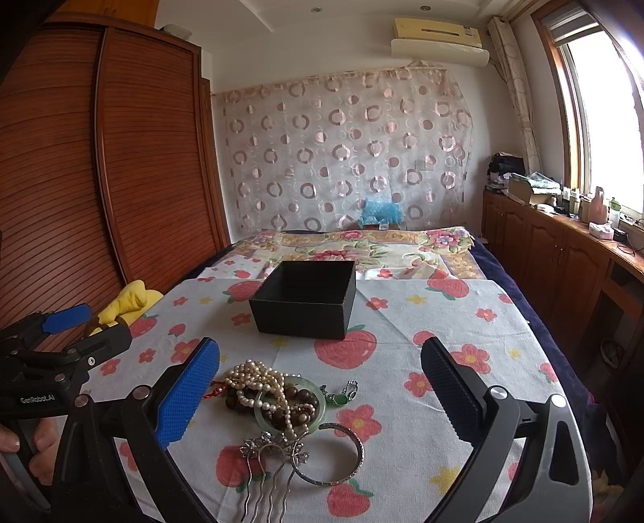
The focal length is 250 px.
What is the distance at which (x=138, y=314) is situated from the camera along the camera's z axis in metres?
0.580

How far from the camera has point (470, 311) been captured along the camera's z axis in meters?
0.325

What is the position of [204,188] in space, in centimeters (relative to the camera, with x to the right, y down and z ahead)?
(-67.7, -48.1, 127.8)

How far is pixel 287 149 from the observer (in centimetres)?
200.8

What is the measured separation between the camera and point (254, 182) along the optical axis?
86.23 inches

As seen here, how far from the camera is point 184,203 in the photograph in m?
1.128

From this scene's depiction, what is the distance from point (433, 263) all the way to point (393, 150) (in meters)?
1.260

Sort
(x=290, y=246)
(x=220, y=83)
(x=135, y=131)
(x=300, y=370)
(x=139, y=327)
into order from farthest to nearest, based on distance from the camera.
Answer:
(x=220, y=83) → (x=290, y=246) → (x=135, y=131) → (x=139, y=327) → (x=300, y=370)

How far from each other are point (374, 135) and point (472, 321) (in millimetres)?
1978

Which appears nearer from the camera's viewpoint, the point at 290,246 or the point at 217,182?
the point at 290,246

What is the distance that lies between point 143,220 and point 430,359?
115.3 centimetres

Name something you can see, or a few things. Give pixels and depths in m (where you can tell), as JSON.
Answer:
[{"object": "metal hair comb", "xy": [253, 447], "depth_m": 0.176}, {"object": "silver bangle", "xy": [342, 455]}, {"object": "green jade bangle", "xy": [262, 414]}, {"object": "flowered bedspread", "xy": [354, 246], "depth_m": 1.389}, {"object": "open black box", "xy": [306, 298]}, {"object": "yellow plush toy", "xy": [129, 302], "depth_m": 0.563}]

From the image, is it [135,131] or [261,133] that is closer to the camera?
[135,131]

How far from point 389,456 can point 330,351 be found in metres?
0.155

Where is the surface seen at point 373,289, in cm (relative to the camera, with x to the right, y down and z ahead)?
(9.0, 3.1, 42.0)

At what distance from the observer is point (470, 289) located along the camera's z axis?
0.377m

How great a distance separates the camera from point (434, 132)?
1.695 m

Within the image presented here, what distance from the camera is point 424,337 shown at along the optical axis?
0.297m
